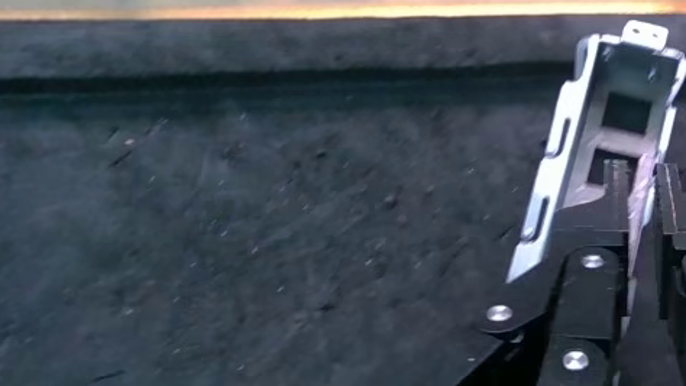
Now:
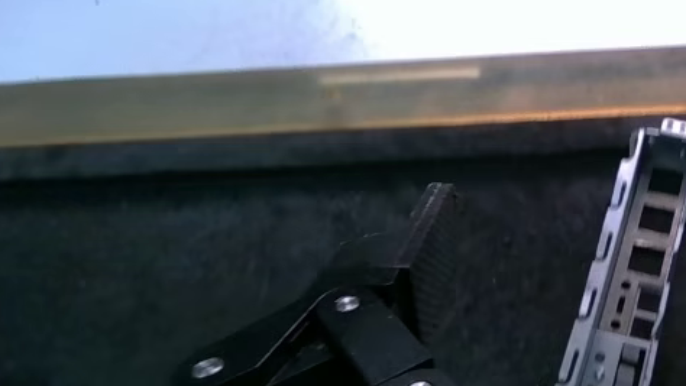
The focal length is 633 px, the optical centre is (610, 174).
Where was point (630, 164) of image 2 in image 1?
[577, 86]
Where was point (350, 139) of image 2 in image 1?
[141, 36]
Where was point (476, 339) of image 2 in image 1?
[339, 356]
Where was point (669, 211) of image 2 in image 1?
[631, 158]
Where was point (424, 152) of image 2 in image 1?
[261, 60]
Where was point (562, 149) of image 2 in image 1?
[475, 61]
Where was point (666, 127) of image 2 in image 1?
[631, 34]
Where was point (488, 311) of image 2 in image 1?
[358, 311]
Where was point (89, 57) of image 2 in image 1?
out of view
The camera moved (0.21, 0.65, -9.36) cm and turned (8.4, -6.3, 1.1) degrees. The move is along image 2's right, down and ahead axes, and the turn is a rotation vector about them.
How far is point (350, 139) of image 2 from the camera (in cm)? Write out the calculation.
Match in image 1: (141, 36)
Lens distortion: small
Without the rotation = (141, 36) rotated by (-8.4, 6.3, -1.1) degrees = (247, 145)
Shift in x = 247 − 350 = -103 px
Pixels from centre = 247 − 610 = -363 px
Depth = (focal length × move right − pixels from centre × move ahead) / shift = (633 × 0.21 − (-363) × (-9.36)) / (-103) = (132.93 − 3397.68) / (-103) = -3264.75 / (-103) = 31.7 cm
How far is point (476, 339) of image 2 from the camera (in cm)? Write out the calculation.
Match in image 1: (339, 356)
Lens distortion: small
Without the rotation = (339, 356) rotated by (-8.4, 6.3, -1.1) degrees = (410, 457)
Shift in y = 457 − 339 = 118 px
Pixels from centre = 457 − 174 = 283 px
Depth = (focal length × move down − pixels from centre × move ahead) / shift = (633 × 0.65 − 283 × (-9.36)) / 118 = (411.45 − (-2648.88)) / 118 = 3060.33 / 118 = 25.9 cm
